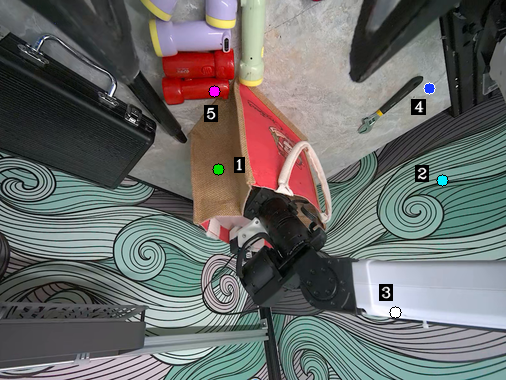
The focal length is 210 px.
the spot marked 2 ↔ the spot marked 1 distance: 0.569 m
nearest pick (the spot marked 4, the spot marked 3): the spot marked 3
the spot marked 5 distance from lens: 0.407 m
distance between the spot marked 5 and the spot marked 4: 0.494 m
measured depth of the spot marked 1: 0.413 m
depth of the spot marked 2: 0.554 m
